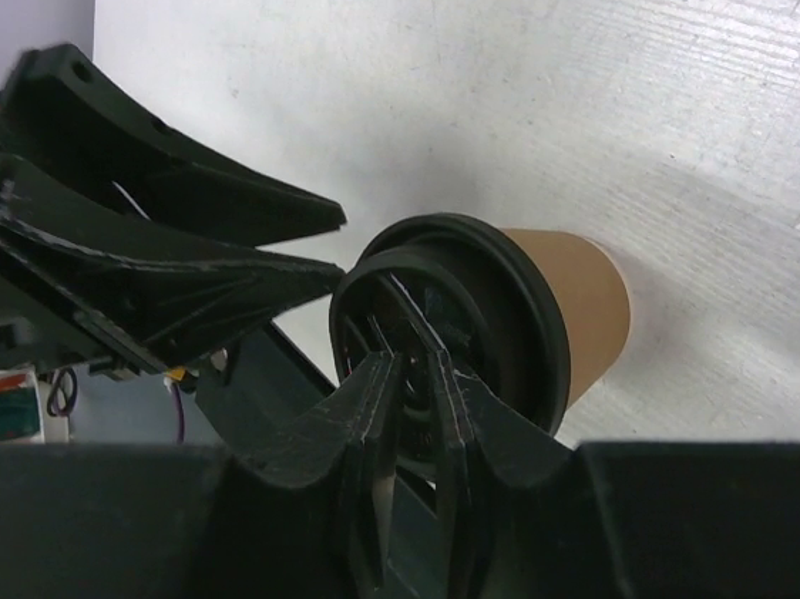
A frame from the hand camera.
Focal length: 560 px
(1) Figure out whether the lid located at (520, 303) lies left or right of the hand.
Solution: Looks like right.
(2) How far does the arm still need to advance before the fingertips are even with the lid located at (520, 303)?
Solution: 1.2 cm.
